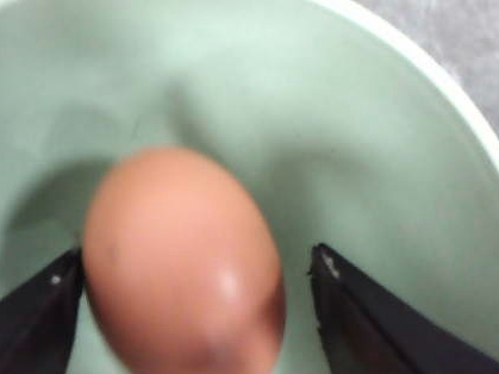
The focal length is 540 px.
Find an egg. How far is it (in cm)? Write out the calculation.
Position in the image: (182, 276)
Edge pixels: (87, 293), (280, 266)
Span in pixels = √((280 − 87)² + (293 − 266)²) = 195 px
Actual span ≈ 4.0 cm
Depth = focal length × actual span / span in pixels = 540 × 4.0 / 195 = 11.1 cm
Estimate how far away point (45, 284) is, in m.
0.11
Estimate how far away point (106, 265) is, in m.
0.11
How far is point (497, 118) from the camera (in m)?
0.17
